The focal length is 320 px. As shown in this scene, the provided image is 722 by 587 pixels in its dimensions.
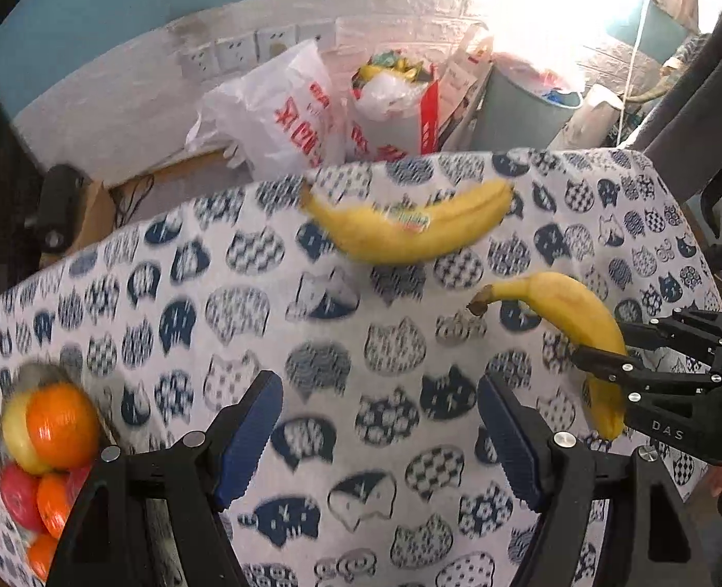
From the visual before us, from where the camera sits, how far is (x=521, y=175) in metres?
0.250

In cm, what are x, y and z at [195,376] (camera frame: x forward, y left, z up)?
(17.5, 10.4, -5.2)

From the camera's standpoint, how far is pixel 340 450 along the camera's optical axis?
0.175m

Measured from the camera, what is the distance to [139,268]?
8.23 inches

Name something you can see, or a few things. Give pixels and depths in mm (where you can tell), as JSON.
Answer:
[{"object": "grey bin", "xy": [525, 107], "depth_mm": 539}, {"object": "red apple", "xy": [18, 496]}]

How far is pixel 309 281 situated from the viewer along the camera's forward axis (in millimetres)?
217

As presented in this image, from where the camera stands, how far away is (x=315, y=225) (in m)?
0.229

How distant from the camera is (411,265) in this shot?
231 millimetres

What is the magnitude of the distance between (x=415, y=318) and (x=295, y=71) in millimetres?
551

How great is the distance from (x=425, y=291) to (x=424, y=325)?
26 mm

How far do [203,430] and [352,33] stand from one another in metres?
0.741

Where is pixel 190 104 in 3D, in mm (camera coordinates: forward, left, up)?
(565, 403, 435)

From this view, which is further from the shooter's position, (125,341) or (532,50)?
(532,50)

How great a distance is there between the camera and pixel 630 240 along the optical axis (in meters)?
0.260

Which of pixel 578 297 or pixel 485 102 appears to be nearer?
pixel 578 297

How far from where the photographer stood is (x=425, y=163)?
0.244 m

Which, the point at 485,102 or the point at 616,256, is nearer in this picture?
the point at 616,256

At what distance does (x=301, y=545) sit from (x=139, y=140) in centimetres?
86.9
